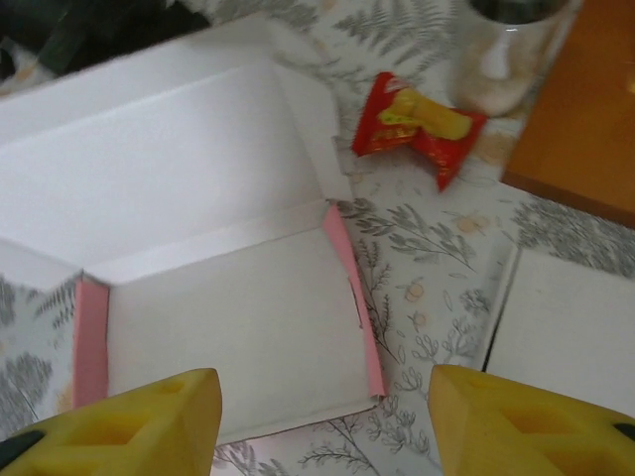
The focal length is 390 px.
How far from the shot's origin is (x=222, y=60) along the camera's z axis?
6.07 inches

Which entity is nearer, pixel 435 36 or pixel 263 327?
pixel 263 327

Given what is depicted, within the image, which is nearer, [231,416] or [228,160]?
[228,160]

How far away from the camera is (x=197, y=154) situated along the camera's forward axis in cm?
19.9

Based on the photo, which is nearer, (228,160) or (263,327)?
(228,160)

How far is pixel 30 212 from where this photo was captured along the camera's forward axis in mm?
211

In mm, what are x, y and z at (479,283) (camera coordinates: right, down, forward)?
(107, 31, 260)

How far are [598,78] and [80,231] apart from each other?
0.372 meters

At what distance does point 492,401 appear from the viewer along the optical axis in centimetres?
7.1

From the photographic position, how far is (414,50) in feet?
1.127

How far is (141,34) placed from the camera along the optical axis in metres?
0.169

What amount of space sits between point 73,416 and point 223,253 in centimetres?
23.7

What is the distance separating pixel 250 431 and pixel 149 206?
0.517 ft

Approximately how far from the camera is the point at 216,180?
0.731ft

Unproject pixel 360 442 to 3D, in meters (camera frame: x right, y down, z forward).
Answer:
(0.025, 0.127, 0.238)

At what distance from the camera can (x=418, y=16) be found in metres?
0.357

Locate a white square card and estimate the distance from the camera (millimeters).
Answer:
(575, 327), 211 millimeters

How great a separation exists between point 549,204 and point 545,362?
0.117 metres
